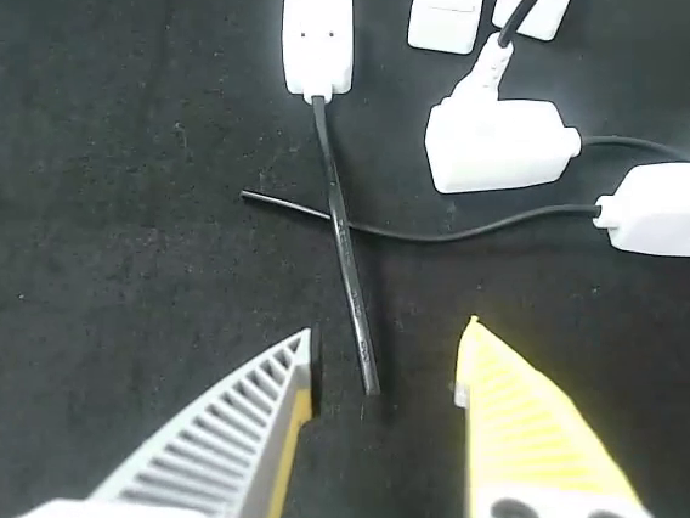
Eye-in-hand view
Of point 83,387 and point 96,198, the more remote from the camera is point 96,198.
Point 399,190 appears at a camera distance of 21 centimetres.
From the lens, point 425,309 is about 19 centimetres away.
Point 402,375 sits 18 centimetres from the camera.
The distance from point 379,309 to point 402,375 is 2 centimetres.
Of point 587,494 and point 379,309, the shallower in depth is point 587,494.
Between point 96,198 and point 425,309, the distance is 13 centimetres.
